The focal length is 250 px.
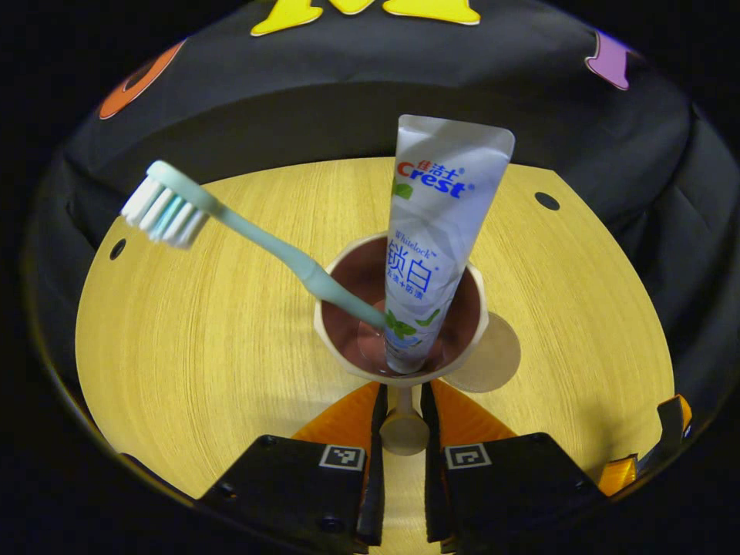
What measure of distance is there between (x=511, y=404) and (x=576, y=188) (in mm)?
633

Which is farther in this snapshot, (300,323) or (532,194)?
(532,194)

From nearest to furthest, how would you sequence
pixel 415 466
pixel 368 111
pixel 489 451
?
pixel 489 451
pixel 415 466
pixel 368 111

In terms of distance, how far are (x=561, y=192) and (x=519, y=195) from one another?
0.158 metres

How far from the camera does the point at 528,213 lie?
35.7 centimetres

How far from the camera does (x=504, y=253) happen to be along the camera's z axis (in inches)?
12.16

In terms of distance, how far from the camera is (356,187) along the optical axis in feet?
1.252

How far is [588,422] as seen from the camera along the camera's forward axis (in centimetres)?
16.4

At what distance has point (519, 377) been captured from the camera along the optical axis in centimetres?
21.6

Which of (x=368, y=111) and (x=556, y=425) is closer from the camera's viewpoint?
(x=556, y=425)

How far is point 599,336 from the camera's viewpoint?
0.228 metres

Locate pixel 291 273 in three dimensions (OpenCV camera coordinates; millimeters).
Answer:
(-99, -6, 300)

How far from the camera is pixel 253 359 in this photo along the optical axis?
23.7 centimetres

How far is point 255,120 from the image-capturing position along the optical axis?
318 millimetres

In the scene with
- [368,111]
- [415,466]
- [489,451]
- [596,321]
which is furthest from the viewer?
[368,111]

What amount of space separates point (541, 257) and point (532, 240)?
1.48 inches

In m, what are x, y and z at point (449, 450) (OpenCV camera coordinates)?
(0.024, 0.065, 0.059)

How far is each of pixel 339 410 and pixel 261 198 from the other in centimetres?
39.4

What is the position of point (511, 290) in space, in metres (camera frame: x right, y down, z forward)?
(0.179, 0.019, 0.276)

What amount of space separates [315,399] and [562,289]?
1.170 ft

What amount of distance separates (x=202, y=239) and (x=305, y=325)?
256 millimetres

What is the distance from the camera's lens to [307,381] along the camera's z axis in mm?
226

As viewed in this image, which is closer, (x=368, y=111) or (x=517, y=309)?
(x=517, y=309)
